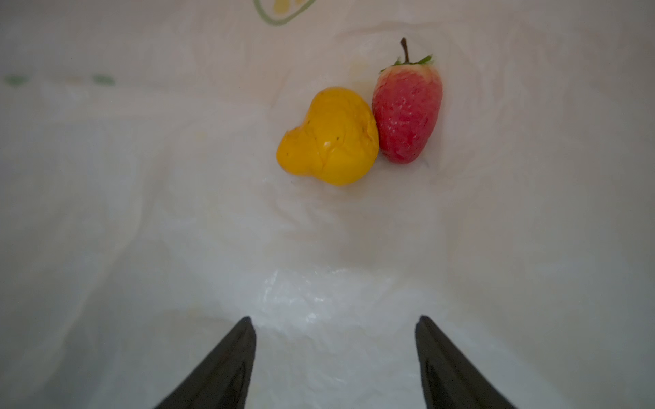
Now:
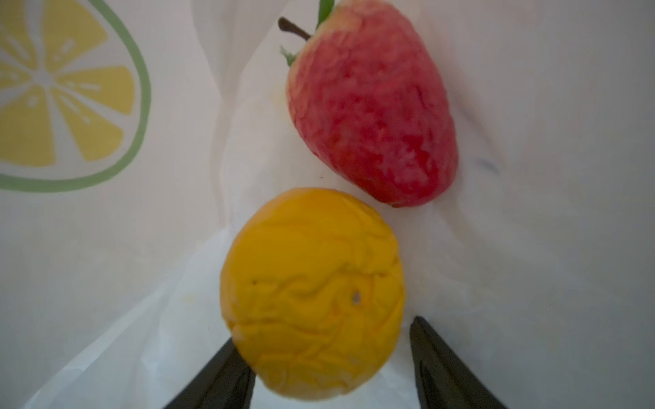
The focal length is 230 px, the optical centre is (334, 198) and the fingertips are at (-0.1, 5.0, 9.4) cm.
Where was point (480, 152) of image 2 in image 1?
[428, 158]
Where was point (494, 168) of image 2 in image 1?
[430, 167]
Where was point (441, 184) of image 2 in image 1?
[408, 159]
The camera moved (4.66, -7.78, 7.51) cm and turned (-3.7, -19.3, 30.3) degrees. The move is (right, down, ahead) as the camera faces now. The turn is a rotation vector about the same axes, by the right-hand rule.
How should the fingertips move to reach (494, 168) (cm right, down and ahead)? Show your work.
Match in image 1: (430, 167)
Lens distortion: small
With the camera's turn undone = (430, 167) rotated by (3.7, 19.3, -30.3) degrees = (496, 66)
Parallax in y = 66 - 168 = -102 px
Pixels from centre = 66 - 198 = -132 px
Depth = (focal length * move down - pixels from centre * move ahead) / parallax = (230 * (-7.78) - (-132) * 7.51) / (-102) = (-1789.4 - (-991.32)) / (-102) = -798.08 / (-102) = 7.8 cm
Right of the camera = (x - centre x) * depth / focal length = (494 - 334) * 7.8 / 230 = 5.4 cm
Down from the camera = (y - centre y) * depth / focal length = (168 - 198) * 7.8 / 230 = -1.0 cm
Offset = (right, down, depth) - fingertips = (5.4, -1.0, 7.8) - (-0.1, 5.0, 9.4) = (5.5, -6.0, -1.6) cm
Between the fingers? no
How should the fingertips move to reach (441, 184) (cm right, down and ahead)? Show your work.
Match in image 1: (408, 159)
Lens distortion: small
With the camera's turn undone = (408, 159) rotated by (3.7, 19.3, -30.3) degrees = (463, 75)
Parallax in y = 75 - 184 = -109 px
Pixels from centre = 75 - 198 = -123 px
Depth = (focal length * move down - pixels from centre * move ahead) / parallax = (230 * (-7.78) - (-123) * 7.51) / (-109) = (-1789.4 - (-923.73)) / (-109) = -865.67 / (-109) = 7.9 cm
Right of the camera = (x - centre x) * depth / focal length = (441 - 334) * 7.9 / 230 = 3.7 cm
Down from the camera = (y - centre y) * depth / focal length = (184 - 198) * 7.9 / 230 = -0.5 cm
Offset = (right, down, depth) - fingertips = (3.7, -0.5, 7.9) - (-0.1, 5.0, 9.4) = (3.8, -5.5, -1.5) cm
Between the fingers? no
